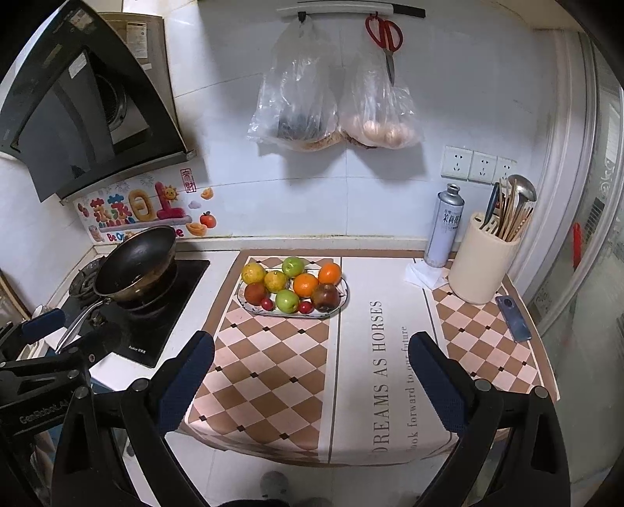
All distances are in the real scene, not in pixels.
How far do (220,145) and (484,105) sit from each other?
726mm

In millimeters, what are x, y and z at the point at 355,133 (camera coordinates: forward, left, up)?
(466, -97, 288)

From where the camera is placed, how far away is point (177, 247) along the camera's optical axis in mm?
811

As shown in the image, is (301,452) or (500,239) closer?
(301,452)

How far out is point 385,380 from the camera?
0.43 meters

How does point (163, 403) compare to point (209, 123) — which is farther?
point (209, 123)

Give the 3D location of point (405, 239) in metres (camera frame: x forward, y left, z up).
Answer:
(0.708, -0.293, 0.078)

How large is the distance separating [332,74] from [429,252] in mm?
553

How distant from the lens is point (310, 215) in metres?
0.70

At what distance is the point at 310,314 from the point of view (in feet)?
1.83

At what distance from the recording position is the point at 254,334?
0.54m

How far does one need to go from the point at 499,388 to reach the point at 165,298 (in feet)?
2.95

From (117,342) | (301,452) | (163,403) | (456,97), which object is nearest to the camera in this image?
(163,403)

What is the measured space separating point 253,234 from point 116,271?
0.50 meters

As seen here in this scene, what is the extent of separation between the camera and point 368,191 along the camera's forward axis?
631 millimetres

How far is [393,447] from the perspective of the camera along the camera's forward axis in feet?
1.05

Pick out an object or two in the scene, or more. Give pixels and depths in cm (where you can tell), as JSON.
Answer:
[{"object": "phone", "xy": [513, 318], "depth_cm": 46.8}, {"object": "oval glass plate", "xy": [344, 296]}, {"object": "cream utensil holder", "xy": [482, 269], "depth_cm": 47.7}, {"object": "spray can", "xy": [445, 226], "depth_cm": 57.2}]

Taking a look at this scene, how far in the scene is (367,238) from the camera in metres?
0.72
